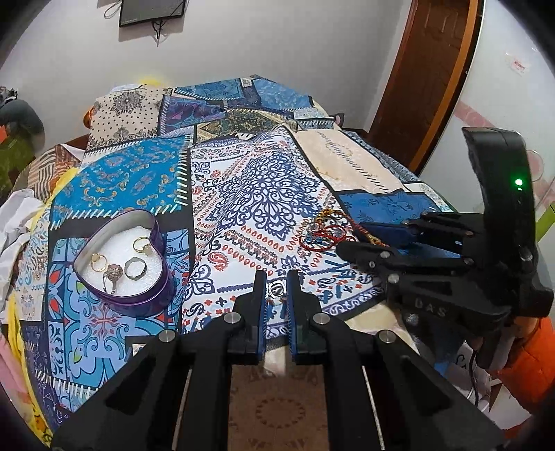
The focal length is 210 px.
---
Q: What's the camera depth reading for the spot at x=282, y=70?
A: 131.4 centimeters
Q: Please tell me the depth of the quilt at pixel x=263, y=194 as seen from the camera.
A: 20.8 centimeters
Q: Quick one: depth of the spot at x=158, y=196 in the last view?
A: 23.9 centimeters
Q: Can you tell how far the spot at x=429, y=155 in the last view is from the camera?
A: 101.2 centimeters
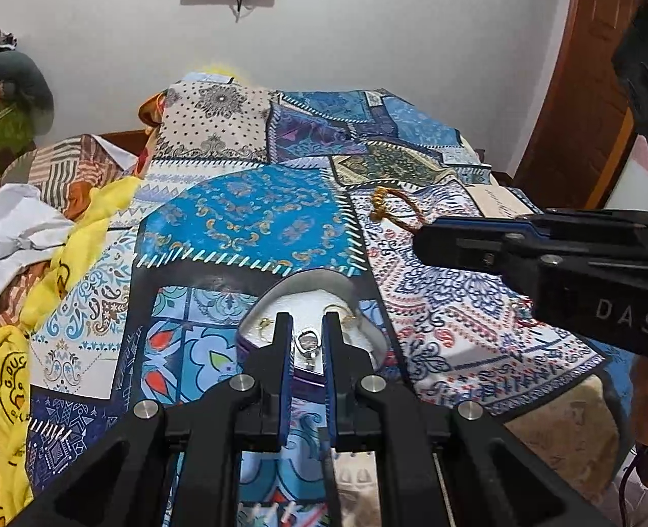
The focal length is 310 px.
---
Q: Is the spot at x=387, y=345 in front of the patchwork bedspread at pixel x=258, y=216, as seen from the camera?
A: Yes
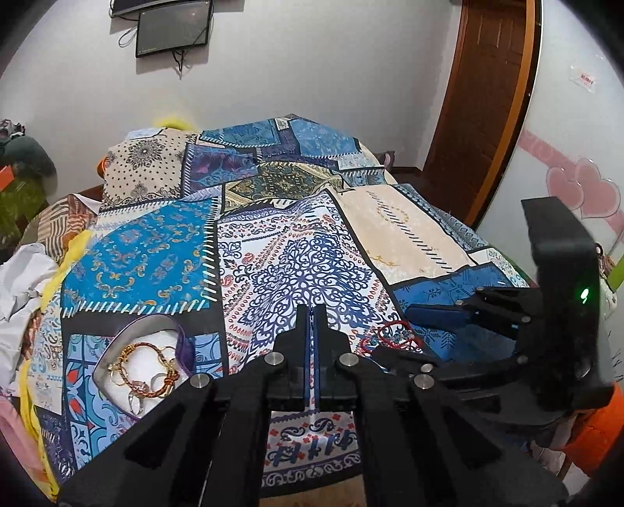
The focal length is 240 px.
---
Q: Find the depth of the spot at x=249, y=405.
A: 5.6 centimeters
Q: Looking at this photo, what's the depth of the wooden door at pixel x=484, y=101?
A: 120.3 centimeters
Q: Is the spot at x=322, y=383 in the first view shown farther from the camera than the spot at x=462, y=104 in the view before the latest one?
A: No
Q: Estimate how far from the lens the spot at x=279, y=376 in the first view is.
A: 9.7 centimeters
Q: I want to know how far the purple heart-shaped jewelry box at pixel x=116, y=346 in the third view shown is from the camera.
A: 14.4 centimeters
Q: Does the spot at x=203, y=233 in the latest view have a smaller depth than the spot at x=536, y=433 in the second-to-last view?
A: No
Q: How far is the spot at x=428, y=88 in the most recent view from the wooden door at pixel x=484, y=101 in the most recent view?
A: 53.5 centimeters
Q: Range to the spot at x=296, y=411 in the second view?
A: 19.1 centimeters
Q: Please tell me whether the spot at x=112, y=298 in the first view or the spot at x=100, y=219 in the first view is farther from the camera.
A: The spot at x=100, y=219 in the first view
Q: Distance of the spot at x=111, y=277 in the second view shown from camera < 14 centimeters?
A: No
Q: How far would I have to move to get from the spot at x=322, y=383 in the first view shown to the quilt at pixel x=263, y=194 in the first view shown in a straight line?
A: 17.0 centimeters
